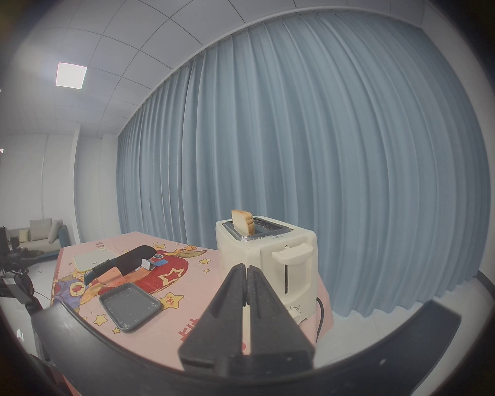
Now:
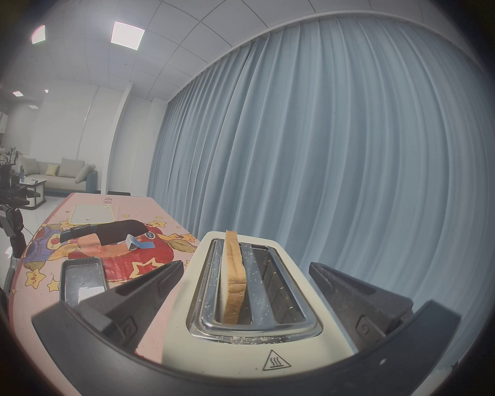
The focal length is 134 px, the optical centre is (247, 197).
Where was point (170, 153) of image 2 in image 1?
[135, 185]
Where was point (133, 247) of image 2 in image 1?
[152, 267]
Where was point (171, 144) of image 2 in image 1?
[134, 176]
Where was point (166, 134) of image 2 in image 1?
[125, 167]
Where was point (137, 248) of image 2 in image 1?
[155, 266]
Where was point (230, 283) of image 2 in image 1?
[247, 220]
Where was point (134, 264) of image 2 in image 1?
[160, 276]
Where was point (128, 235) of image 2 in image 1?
[143, 260]
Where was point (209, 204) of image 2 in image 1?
[191, 220]
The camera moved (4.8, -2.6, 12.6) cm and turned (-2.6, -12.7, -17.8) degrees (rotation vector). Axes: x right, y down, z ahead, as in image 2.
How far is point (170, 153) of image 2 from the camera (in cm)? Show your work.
Same point in image 1: (135, 185)
Lens distortion: too large to triangulate
Estimated depth ≈ 211.1 cm
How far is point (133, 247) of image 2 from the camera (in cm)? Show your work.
Same point in image 1: (152, 267)
Lens distortion: too large to triangulate
Estimated depth ≈ 29.8 cm
